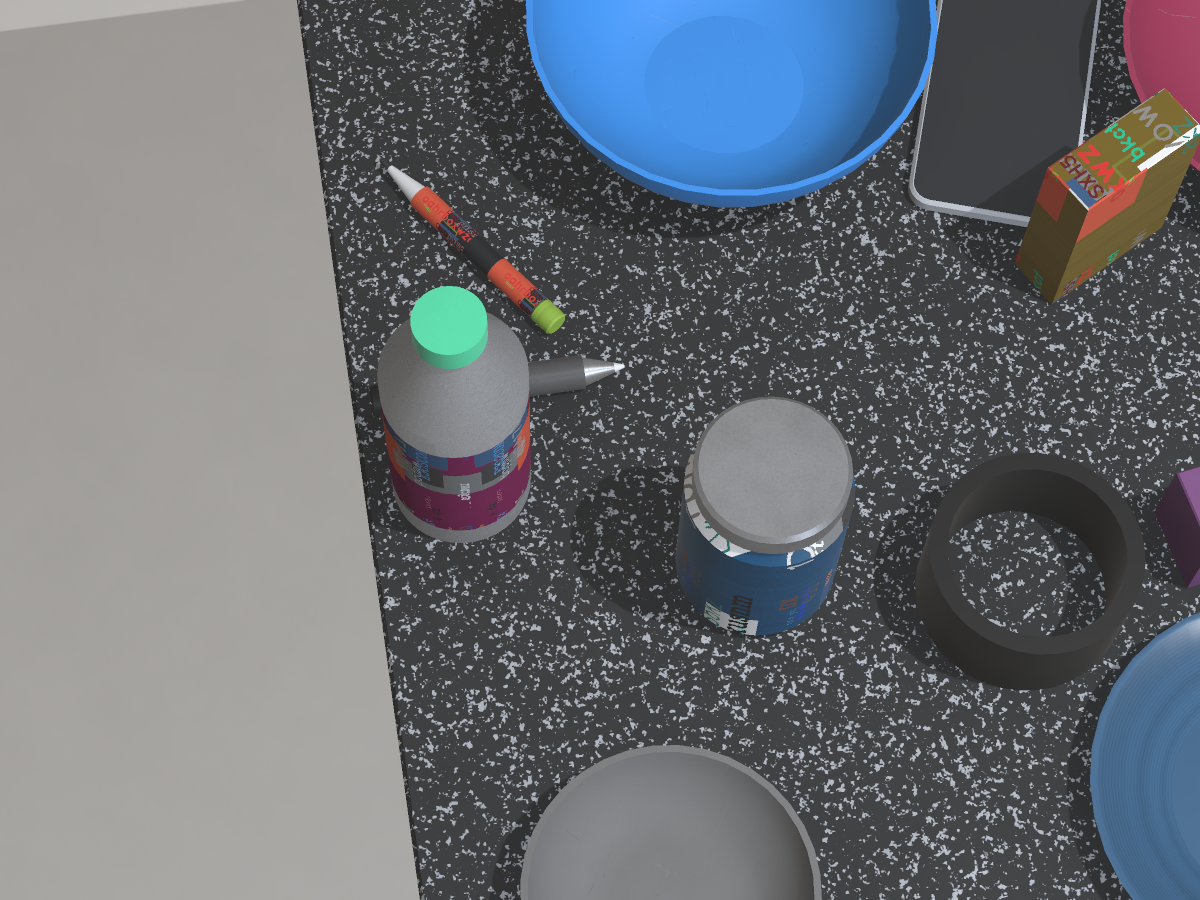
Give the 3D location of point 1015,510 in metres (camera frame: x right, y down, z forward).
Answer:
(0.185, 0.027, 1.176)

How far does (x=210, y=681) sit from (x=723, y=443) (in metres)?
0.803

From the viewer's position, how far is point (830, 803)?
112.3cm

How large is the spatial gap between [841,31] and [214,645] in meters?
0.739

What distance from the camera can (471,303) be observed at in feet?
3.399

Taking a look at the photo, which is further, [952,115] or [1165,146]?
[952,115]

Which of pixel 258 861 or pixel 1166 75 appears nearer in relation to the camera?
pixel 1166 75

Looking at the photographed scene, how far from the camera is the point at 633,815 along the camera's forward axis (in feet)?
3.649

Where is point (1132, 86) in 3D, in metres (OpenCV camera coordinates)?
(0.255, -0.174, 1.266)

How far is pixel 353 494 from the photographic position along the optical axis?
72.72 inches

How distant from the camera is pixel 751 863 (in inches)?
43.52

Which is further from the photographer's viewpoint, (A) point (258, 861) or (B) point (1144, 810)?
(A) point (258, 861)

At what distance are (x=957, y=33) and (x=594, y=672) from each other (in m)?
0.364

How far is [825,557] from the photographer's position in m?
1.084

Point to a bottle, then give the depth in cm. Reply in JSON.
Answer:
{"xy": [456, 417], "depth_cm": 105.8}

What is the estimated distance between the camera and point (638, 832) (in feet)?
3.648

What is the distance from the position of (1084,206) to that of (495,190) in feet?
0.908

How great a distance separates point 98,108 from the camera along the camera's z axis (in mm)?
1967
